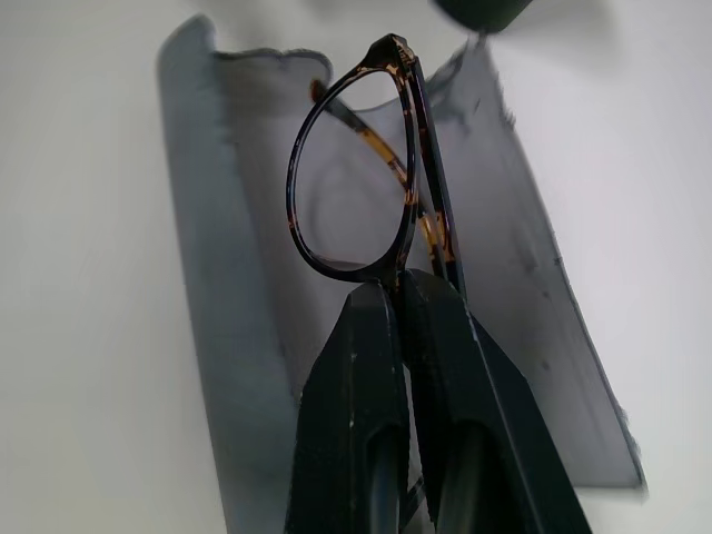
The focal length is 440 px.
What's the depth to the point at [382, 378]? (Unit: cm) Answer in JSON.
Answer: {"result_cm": 6.3}
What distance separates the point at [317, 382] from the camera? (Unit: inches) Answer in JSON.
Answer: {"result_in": 2.6}
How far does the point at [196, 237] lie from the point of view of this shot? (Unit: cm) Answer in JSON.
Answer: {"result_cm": 13.3}
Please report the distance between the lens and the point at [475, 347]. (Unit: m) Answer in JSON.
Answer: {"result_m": 0.067}
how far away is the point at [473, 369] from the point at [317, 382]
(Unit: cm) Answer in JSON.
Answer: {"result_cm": 2.3}
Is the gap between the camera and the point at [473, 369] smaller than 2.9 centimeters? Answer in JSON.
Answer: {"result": false}
